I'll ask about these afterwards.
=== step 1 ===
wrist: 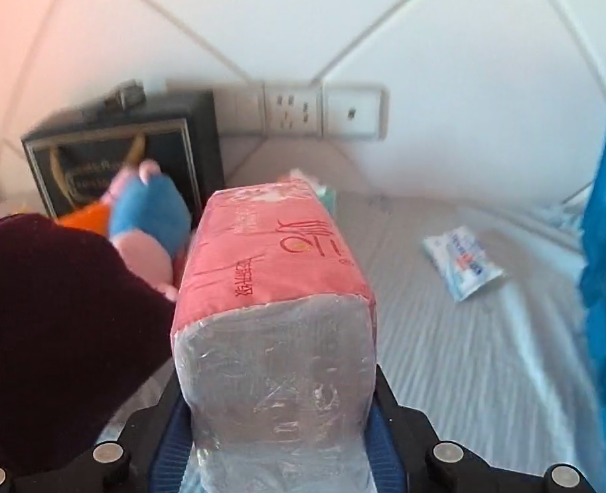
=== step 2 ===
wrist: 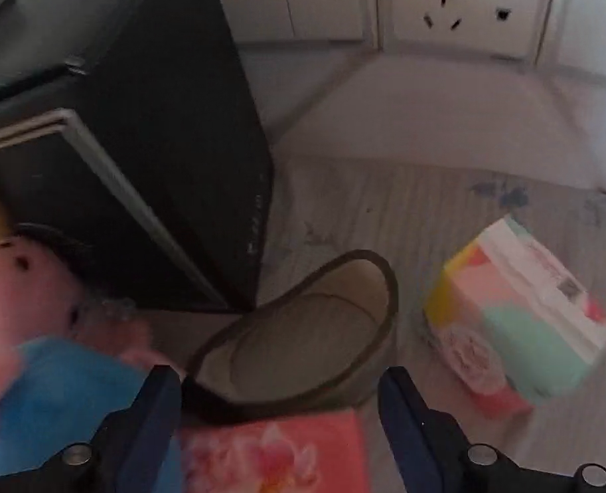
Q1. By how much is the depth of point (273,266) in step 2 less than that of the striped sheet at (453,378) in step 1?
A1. 0.118 m

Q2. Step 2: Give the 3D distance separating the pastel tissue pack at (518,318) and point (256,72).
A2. 0.185 m

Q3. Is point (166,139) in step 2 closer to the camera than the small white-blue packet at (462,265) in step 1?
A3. yes

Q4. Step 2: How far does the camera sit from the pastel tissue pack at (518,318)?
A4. 0.132 m

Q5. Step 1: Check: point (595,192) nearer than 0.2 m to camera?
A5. no

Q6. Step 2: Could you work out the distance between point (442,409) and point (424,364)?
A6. 0.026 m

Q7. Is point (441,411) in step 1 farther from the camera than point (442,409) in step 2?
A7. yes

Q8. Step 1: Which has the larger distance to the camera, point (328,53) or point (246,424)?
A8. point (328,53)

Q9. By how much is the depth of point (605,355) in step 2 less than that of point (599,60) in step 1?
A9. 0.248 m

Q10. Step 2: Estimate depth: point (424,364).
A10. 0.204 m

